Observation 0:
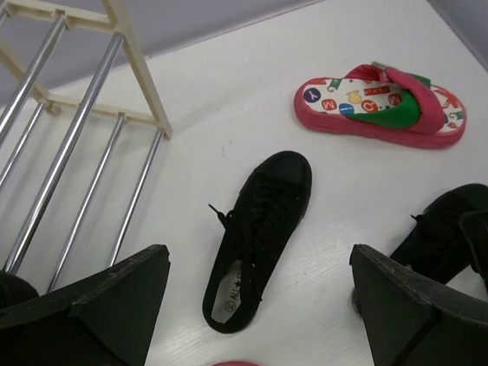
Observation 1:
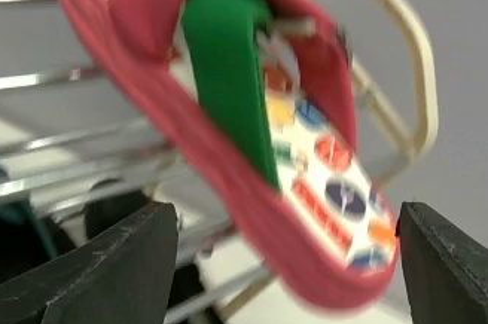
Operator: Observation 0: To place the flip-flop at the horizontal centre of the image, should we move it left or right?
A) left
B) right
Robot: A)
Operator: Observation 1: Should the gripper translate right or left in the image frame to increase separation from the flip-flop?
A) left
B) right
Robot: B)
